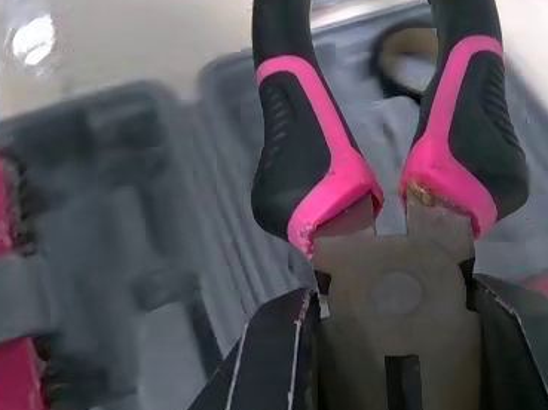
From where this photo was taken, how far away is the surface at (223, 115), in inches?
8.6 in.
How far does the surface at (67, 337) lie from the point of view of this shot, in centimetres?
18.4 cm.
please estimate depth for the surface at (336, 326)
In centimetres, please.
7.9 cm.
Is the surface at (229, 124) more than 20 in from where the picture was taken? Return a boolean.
False
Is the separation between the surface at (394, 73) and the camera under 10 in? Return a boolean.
True
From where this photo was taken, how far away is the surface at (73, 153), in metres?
0.225 m.
